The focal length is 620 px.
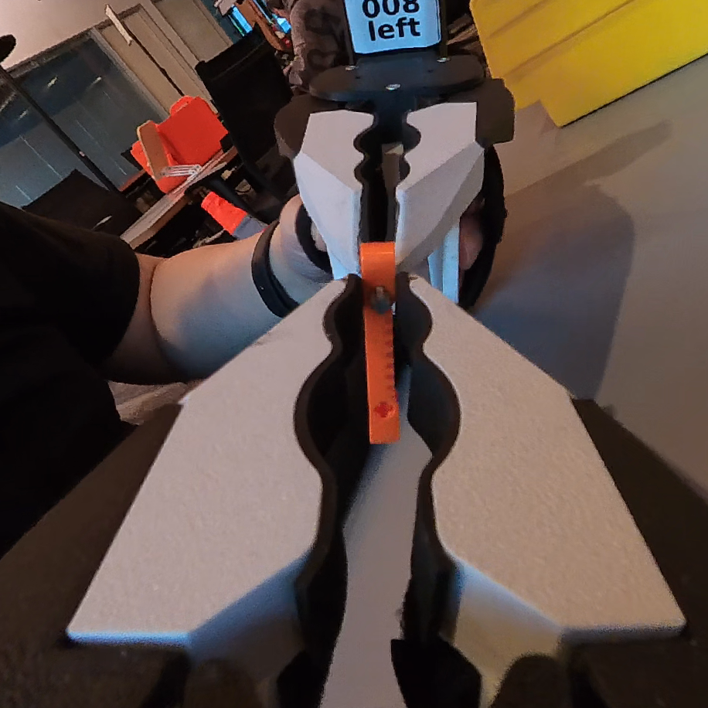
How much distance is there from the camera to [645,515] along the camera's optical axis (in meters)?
0.075

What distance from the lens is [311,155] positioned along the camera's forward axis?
0.654ft

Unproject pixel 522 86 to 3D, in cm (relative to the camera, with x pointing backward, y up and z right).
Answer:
(-38.8, 17.2, 10.9)

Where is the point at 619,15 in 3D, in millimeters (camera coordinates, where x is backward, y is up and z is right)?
(-340, 193, 152)

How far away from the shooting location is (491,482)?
0.081 metres

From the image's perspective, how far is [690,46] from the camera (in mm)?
341

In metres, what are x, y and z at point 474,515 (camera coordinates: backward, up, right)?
(-0.077, -0.020, 0.015)

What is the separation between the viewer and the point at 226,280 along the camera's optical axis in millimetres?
414

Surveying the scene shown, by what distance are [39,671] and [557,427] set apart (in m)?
0.068

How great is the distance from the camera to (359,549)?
0.226 m

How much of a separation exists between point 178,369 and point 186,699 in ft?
1.413

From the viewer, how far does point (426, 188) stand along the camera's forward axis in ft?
0.572

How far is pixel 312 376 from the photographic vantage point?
10.1 cm

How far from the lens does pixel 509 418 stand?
0.298 feet
